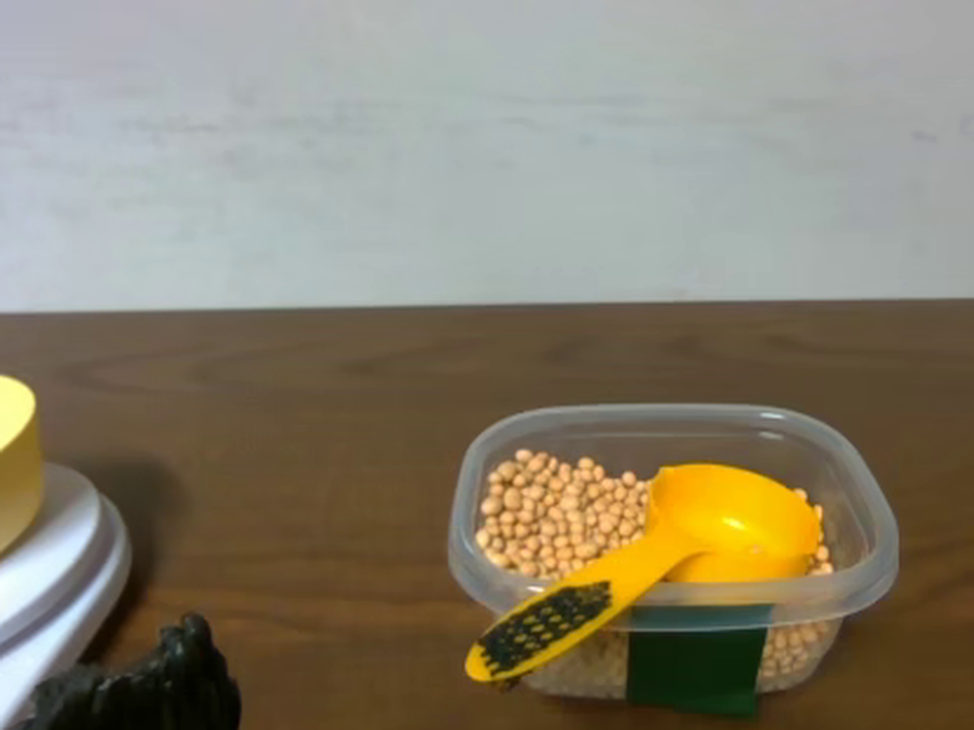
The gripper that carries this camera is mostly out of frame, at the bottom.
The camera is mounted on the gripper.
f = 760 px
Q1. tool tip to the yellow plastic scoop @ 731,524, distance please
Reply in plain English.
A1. About 0.184 m straight-line.

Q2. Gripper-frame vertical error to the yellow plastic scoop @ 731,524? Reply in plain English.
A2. Move 0.076 m down.

